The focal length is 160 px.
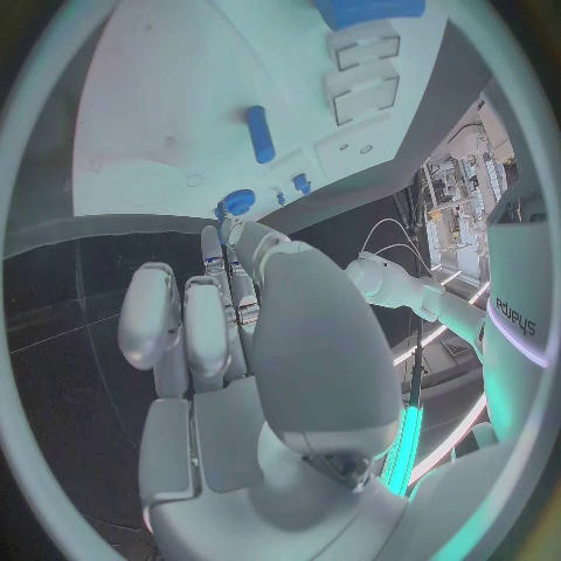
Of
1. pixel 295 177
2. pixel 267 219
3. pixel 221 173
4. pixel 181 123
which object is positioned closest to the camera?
pixel 181 123

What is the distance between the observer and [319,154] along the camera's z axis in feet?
0.656

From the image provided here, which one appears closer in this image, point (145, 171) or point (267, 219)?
point (145, 171)

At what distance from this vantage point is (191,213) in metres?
0.251

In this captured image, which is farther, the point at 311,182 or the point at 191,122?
the point at 311,182

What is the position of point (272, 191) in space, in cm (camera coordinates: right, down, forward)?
(-0.4, -14.0, 29.0)

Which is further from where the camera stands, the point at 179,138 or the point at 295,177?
the point at 295,177

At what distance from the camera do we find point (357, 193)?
0.450m

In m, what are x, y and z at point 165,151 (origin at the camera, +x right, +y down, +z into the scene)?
(-0.106, -0.099, 0.110)

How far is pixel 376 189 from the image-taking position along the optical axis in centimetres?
44.7

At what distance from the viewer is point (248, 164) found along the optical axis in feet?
0.613

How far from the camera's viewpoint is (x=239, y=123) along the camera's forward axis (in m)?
0.119

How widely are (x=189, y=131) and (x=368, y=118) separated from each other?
0.661 feet

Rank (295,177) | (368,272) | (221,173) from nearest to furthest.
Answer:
(221,173) → (295,177) → (368,272)

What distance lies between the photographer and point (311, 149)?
0.185 m

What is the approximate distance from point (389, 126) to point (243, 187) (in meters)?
0.243

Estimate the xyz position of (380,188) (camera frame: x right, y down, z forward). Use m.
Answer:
(0.370, -0.256, 0.444)

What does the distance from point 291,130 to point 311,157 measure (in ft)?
0.223

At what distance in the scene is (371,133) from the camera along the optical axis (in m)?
0.162

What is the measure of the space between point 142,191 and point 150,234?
0.449ft

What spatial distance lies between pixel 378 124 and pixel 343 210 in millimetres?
556

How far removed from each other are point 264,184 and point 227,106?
157 mm

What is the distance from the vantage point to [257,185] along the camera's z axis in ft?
0.822
